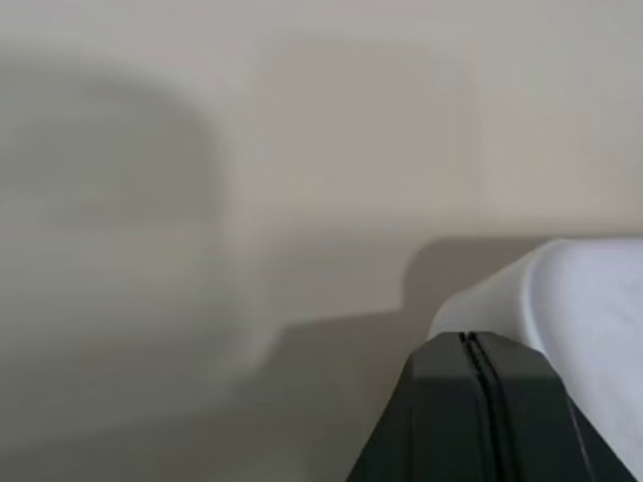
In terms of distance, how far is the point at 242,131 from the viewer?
0.12 m

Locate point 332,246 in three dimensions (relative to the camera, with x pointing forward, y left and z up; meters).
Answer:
(0.118, -0.002, -0.001)

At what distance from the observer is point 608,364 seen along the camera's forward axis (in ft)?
0.32

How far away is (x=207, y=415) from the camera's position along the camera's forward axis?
0.315ft

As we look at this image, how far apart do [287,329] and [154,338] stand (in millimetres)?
20

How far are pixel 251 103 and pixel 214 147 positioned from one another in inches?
0.48

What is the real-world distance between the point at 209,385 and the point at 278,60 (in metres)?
0.06

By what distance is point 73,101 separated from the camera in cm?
10.8

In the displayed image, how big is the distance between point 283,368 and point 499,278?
1.38 inches

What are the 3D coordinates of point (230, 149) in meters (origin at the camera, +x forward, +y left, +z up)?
(0.117, 0.014, 0.014)

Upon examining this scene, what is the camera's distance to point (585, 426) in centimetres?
6.8

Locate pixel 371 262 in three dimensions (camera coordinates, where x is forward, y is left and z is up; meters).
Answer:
(0.120, -0.009, -0.004)

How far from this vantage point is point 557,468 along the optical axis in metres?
0.06

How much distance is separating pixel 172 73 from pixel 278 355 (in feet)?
0.16

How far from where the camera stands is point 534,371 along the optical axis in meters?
0.07

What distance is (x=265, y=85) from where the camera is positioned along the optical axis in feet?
0.41

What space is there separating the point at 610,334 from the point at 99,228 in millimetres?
75

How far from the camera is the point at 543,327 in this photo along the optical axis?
3.76 inches
